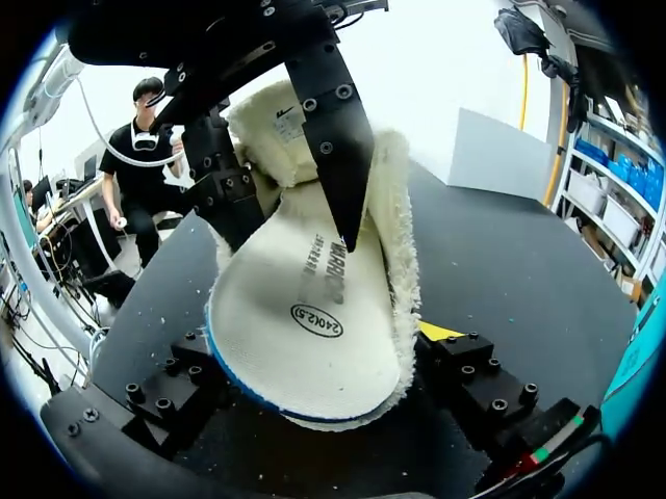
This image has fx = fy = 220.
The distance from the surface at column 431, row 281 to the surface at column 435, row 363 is 9.5 centimeters.
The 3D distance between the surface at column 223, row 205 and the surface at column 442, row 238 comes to 19.7 centimeters.
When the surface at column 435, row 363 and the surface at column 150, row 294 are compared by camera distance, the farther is the surface at column 150, row 294.
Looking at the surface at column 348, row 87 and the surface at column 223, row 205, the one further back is the surface at column 223, row 205.
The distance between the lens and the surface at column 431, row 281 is 15.5 centimeters.
